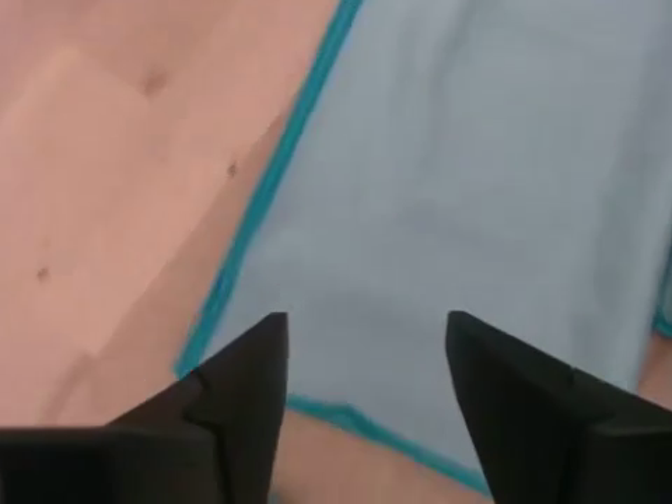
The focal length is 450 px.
How much farther away does the surface at (591, 98) sit than the surface at (48, 319)? Answer: 3.4 cm.
Which object, the surface at (420, 56) or the surface at (23, 259), has more distance to the camera? Answer: The surface at (420, 56).
Need depth of the surface at (220, 158) from the camera. Answer: 18.9 cm.
Estimate the camera's range to the surface at (70, 322). Answer: 17.5 cm.
What depth does the camera see the surface at (247, 74) at? Answer: 19.5 cm.
